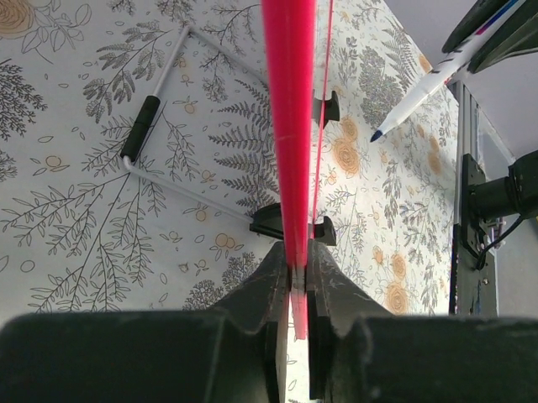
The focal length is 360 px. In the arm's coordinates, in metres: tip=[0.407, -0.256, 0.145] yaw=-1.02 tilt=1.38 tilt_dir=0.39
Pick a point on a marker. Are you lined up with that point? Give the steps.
Marker: pixel (458, 58)
Going straight down, the gripper lands at: (176, 297)
Error right in the picture ≈ 0.046 m
Error up in the picture ≈ 0.092 m
Picture right, in the arm's axes = (cos(yaw), sin(yaw)) = (cos(-1.02), sin(-1.02)) = (0.523, -0.852)
Picture up, in the arm's axes = (-sin(yaw), cos(yaw)) = (0.852, 0.523)
Move = error right * picture right + error up * picture up = 0.046 * (0.523, -0.852) + 0.092 * (0.852, 0.523) = (0.102, 0.009) m
Target = tip + move = (0.407, -0.256) + (0.102, 0.009) = (0.509, -0.247) m
Distance to move = sqrt(0.102^2 + 0.009^2) = 0.102 m
Lined up (within 0.02 m)? 0.102 >= 0.02, so no
